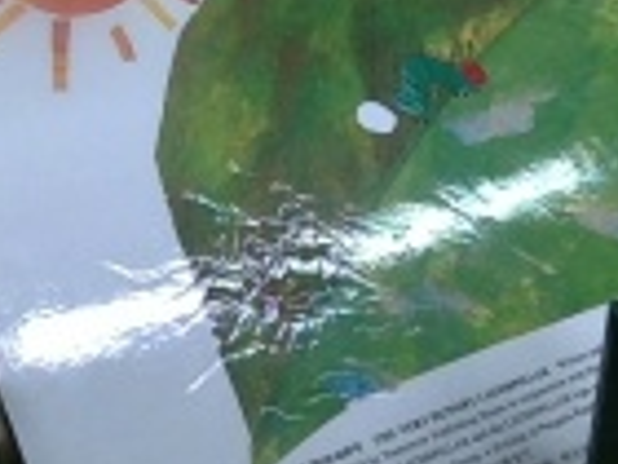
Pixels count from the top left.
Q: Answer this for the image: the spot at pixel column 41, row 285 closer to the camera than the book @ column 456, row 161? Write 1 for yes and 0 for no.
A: 1
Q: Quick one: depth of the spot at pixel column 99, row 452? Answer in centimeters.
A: 9.0
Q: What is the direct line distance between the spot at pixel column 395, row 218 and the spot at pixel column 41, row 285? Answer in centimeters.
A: 4.1
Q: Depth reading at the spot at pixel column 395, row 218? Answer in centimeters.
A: 11.4
